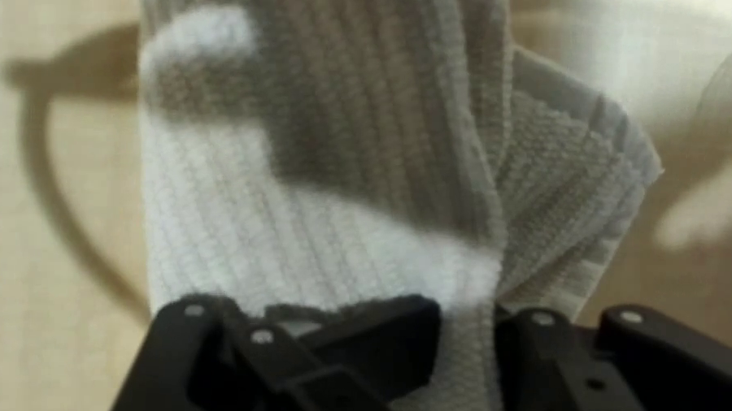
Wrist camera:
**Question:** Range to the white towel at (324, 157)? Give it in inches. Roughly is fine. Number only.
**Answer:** 6

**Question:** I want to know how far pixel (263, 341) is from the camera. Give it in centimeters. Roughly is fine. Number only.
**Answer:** 12

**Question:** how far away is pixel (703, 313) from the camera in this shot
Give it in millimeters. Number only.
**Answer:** 241

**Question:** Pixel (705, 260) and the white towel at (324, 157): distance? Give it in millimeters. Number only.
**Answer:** 169

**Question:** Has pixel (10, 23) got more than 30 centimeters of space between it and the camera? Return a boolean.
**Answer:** False

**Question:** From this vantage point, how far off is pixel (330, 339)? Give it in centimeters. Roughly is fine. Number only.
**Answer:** 12

